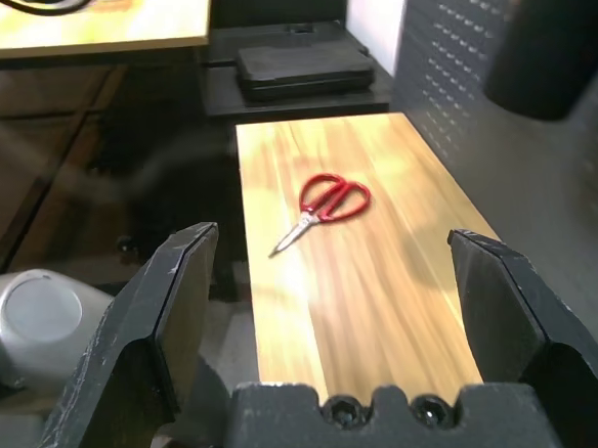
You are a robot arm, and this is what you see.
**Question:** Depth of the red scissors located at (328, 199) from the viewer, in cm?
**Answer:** 50.1 centimeters

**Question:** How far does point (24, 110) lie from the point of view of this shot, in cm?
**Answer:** 214.2 centimeters

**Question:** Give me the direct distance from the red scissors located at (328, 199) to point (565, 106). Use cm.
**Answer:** 28.0 centimeters

